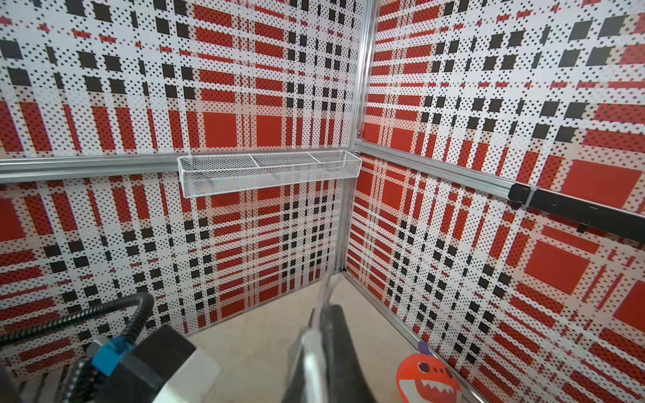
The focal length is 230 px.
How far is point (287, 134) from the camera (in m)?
0.617
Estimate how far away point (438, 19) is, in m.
0.496
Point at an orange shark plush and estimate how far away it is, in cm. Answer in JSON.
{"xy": [426, 382], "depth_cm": 44.8}
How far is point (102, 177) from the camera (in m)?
0.429
